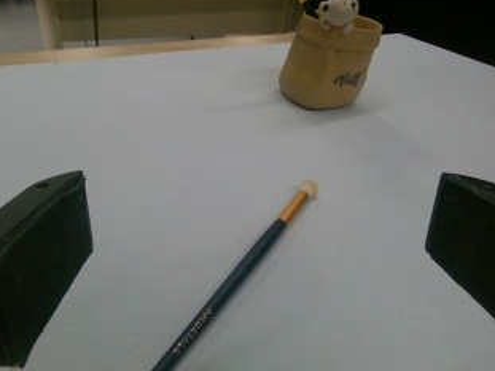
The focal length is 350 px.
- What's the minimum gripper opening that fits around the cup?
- 7.6 cm.
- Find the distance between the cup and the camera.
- 31.1 cm.
